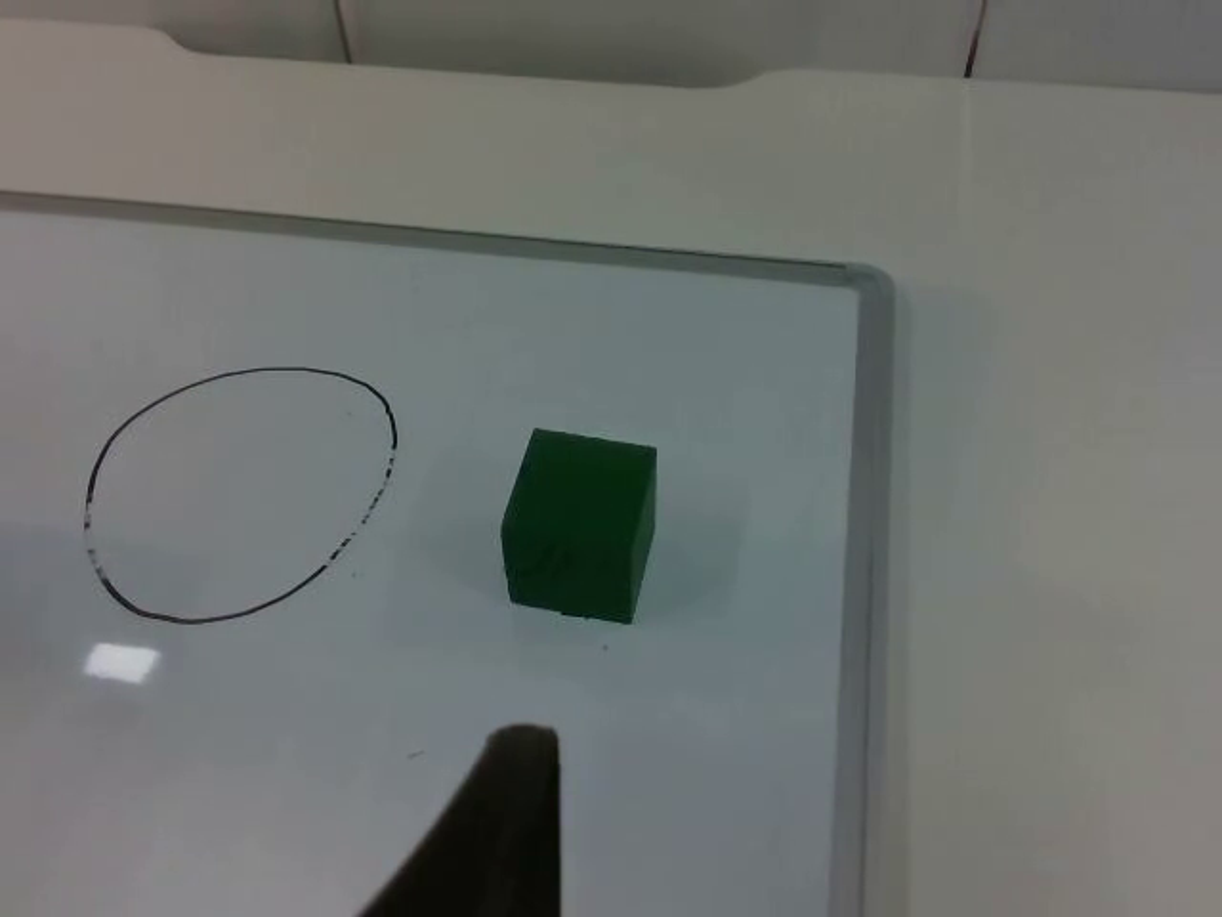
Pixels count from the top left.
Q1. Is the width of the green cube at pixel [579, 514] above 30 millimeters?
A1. yes

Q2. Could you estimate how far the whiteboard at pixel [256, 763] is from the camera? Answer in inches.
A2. approximately 15.9 inches

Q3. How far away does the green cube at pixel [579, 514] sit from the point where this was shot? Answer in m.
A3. approximately 0.408 meters

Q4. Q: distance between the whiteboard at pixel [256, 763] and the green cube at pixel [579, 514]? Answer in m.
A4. approximately 0.140 meters

